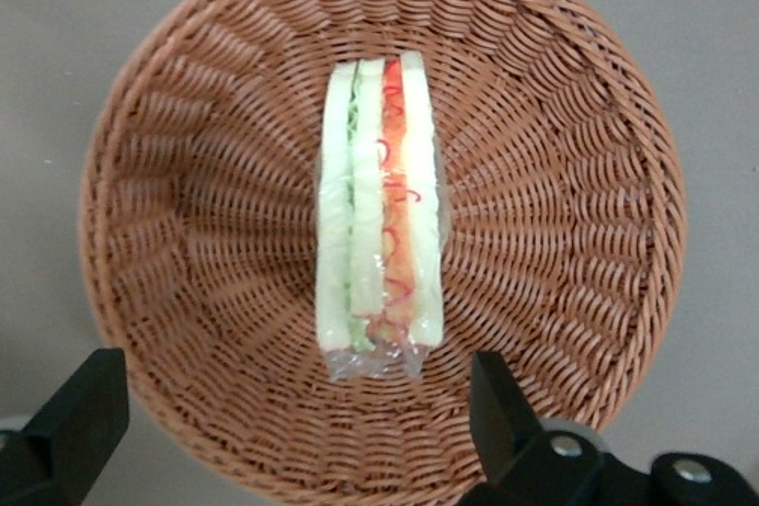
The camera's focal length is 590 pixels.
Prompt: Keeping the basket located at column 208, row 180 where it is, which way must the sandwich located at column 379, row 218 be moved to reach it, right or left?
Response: Left.

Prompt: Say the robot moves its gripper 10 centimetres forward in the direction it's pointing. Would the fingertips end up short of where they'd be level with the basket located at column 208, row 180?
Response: Yes.

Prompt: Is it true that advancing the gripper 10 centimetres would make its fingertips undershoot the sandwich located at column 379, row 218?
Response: No.

